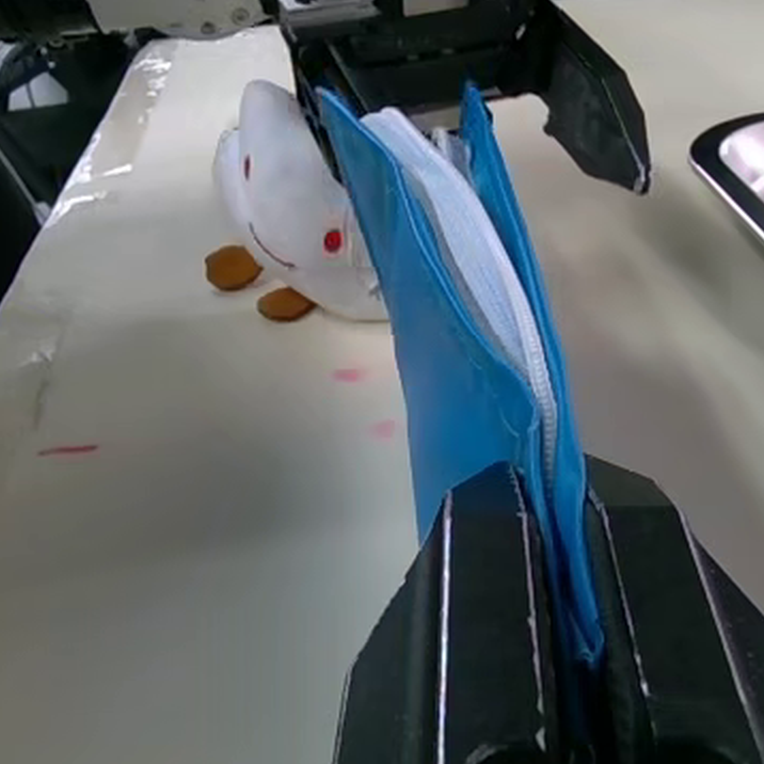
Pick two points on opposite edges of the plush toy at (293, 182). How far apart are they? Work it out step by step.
True span ≈ 7.0 cm
Opposite edges: (292, 94), (297, 318)
Span in pixels = sqrt((297 - 292)^2 + (318 - 94)^2) = 224 px
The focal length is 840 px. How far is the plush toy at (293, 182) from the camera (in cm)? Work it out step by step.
Depth = focal length * true span / span in pixels = 840 * 7.0 / 224 = 26.2 cm
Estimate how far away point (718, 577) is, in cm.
7.0
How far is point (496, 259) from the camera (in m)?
0.117
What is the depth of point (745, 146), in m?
0.320
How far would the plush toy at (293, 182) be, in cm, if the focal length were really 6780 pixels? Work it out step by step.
Depth = focal length * true span / span in pixels = 6780 * 7.0 / 224 = 211.9 cm
